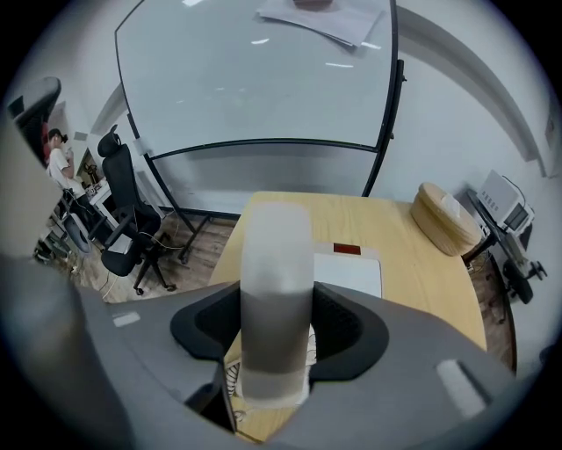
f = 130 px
> How far is the pale grey telephone handset at x=277, y=289 from where the picture was taken? Reply in plain English.
Around 77 mm.
> how far the pale grey telephone handset at x=277, y=289 from the surface at x=232, y=131
Reply in plain English.
It's about 556 mm.
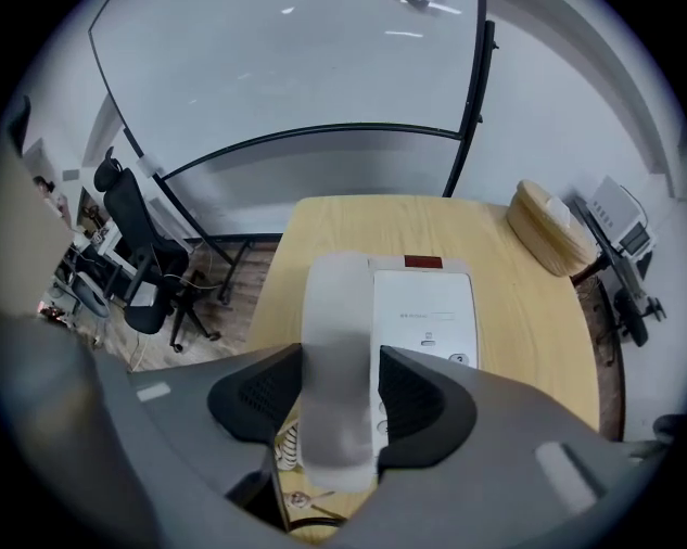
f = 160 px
> How far is the surface at x=415, y=230 from where the picture was taken? Reply in plain English.
Around 275 mm.
> how far the surface at x=341, y=177 from the surface at x=415, y=230
Reply in plain English.
It's about 668 mm.
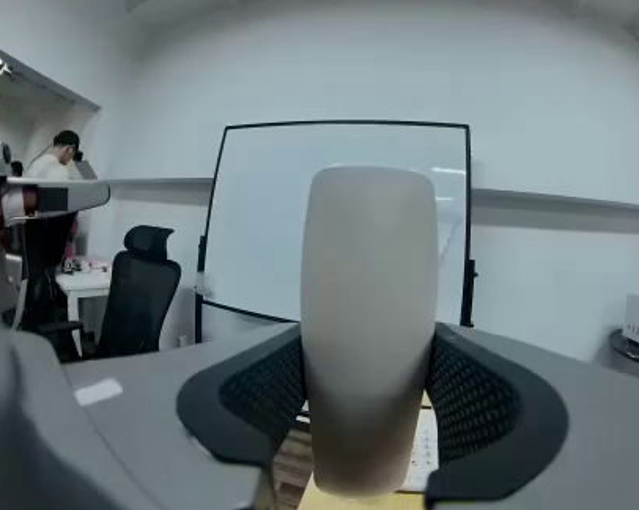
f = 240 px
> How far is the surface at x=528, y=125 from where the picture was taken? Reply in plain English.
Around 807 mm.
> how far the surface at x=186, y=315 from the telephone handset at x=369, y=325
Reply in plain English.
It's about 1850 mm.
